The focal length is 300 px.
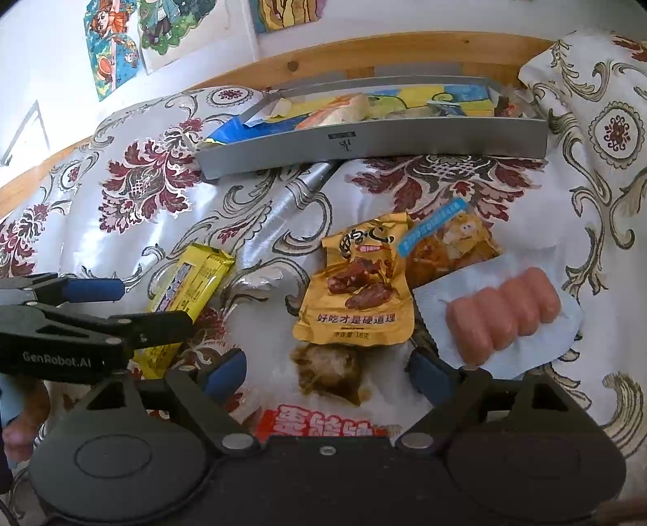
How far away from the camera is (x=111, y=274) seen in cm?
25.3

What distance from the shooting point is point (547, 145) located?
19.7 cm

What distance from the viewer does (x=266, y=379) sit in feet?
0.54

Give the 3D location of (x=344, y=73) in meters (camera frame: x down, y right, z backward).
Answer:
(-0.308, 0.033, -0.427)

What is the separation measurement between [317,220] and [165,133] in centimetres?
30.0

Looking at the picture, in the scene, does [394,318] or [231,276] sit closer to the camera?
[394,318]

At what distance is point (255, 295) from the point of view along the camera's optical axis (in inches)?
8.05

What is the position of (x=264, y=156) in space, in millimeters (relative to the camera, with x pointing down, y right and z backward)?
(-105, -57, -283)

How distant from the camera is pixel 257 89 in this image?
47.3cm

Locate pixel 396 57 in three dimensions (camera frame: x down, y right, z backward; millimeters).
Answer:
(-321, 112, -388)

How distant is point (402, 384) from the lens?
0.14 metres

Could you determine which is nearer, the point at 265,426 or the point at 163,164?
the point at 265,426

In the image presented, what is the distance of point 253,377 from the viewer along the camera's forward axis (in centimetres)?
17.0

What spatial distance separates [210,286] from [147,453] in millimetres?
167

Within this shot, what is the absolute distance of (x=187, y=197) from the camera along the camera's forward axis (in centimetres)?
31.7

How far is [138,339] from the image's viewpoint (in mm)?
127

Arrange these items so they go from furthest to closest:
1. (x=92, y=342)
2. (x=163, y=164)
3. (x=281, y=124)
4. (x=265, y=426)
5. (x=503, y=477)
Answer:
(x=281, y=124) → (x=163, y=164) → (x=265, y=426) → (x=92, y=342) → (x=503, y=477)

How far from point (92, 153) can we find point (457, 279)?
0.48 meters

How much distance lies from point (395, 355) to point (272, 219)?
0.14m

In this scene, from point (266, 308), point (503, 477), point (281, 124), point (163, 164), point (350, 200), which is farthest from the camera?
point (281, 124)

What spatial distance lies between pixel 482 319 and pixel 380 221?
0.322ft

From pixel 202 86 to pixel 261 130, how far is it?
9.43 inches
